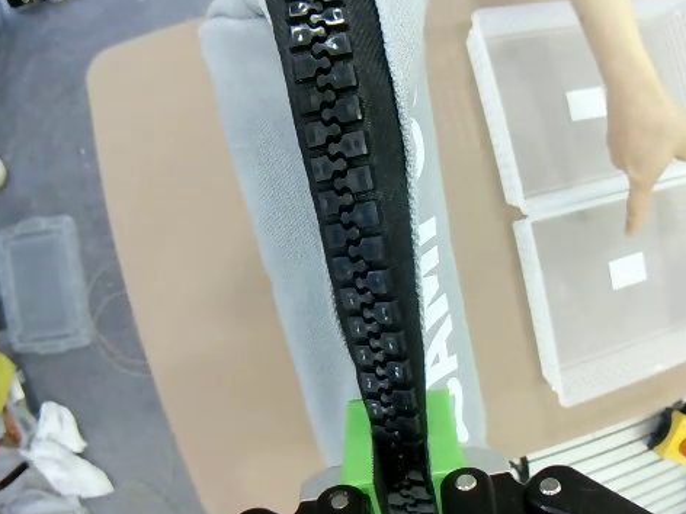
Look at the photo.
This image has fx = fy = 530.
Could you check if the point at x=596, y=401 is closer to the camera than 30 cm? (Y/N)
N
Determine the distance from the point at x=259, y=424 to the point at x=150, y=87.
The segment joining the point at x=259, y=424 and the point at x=150, y=87 has a length of 39.8 cm.
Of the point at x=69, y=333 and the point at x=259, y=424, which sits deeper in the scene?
As for the point at x=69, y=333 and the point at x=259, y=424, the farther away is the point at x=69, y=333.
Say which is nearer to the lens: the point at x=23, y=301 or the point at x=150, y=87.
Checking the point at x=23, y=301 against the point at x=150, y=87, the one with less depth is the point at x=150, y=87.
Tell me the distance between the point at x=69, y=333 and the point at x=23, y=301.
The distance from the point at x=69, y=333 to the point at x=23, y=301 is 17.1 cm.
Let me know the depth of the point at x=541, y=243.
The point at x=541, y=243 is at a depth of 60.3 cm.
